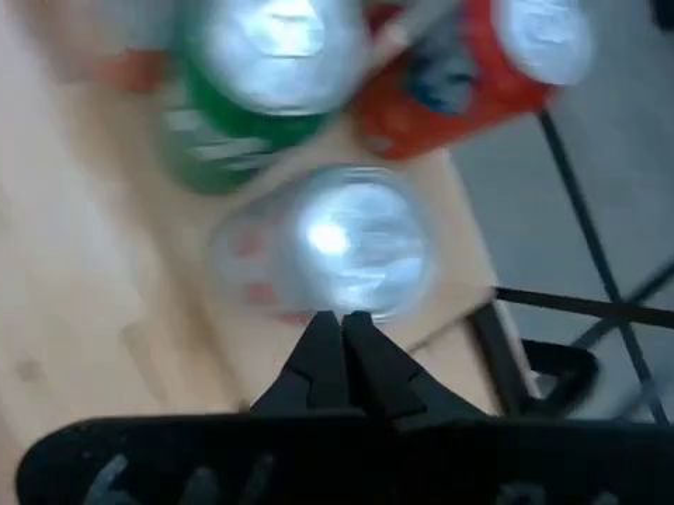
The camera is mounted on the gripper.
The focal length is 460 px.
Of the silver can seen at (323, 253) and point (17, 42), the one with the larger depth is point (17, 42).
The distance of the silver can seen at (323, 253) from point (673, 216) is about 243 cm.
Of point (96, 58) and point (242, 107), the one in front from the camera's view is point (242, 107).
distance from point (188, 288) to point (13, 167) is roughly 12 cm
